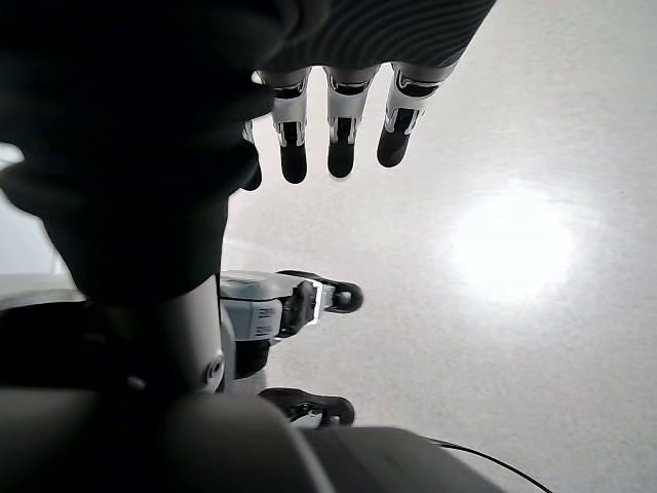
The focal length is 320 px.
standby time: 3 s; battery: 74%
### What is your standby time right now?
My standby time is 3 s.

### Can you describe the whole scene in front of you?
I see a pale, speckled, shiny surface that looks like a floor, with a bright glare on its right side. Black and silver mechanical fingers hang in from the top, and a blurry dark shape fills much of the left. Lower down there are white and black robot-like parts, with a thin dark cable near the bottom edge.

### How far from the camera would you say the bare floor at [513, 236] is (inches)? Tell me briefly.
In camera coordinates, the bare floor at [513, 236] has a depth of 22.7in.

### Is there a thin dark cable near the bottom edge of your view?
Yes, a thin dark cable curves along the bottom right.

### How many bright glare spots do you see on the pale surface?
One.

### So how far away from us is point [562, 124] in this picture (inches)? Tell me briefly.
In camera coordinates, point [562, 124] has a depth of 23.1in.

